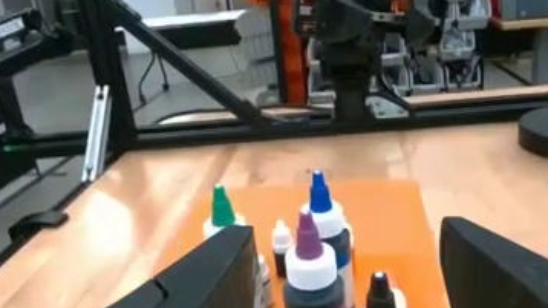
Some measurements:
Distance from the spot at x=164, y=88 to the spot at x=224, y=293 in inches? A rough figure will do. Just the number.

197

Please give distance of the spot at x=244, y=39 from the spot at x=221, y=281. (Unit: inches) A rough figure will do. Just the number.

123

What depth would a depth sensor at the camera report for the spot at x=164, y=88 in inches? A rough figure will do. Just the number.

194

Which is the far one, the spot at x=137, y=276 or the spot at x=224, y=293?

spot at x=137, y=276

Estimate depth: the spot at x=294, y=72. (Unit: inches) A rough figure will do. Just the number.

108

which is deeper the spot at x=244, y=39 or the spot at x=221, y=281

spot at x=244, y=39

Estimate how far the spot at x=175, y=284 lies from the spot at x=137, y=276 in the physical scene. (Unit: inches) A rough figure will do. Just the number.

16

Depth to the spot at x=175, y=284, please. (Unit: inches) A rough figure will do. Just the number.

3

